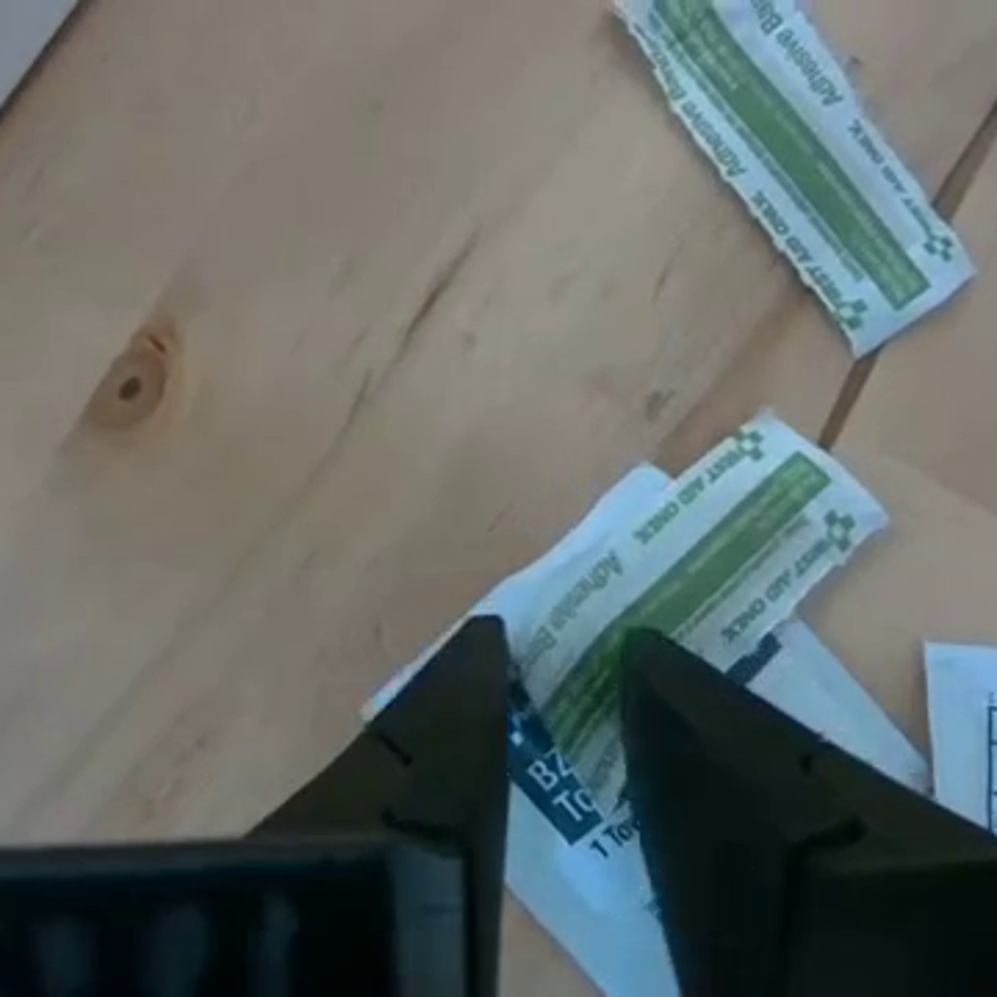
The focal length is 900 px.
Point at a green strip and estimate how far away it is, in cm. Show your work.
Pixel: (726, 555)
Edges: (551, 729), (814, 463)
Size in the image = sqrt((814 - 551)^2 + (729 - 463)^2) = 374 px
Real size ≈ 4.9 cm
Distance = focal length * real size / size in the image = 900 * 4.9 / 374 = 11.8 cm
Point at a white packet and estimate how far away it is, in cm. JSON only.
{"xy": [765, 101], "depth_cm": 12.4}
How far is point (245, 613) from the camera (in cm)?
11.3
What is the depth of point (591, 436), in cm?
11.8
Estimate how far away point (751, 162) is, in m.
0.123
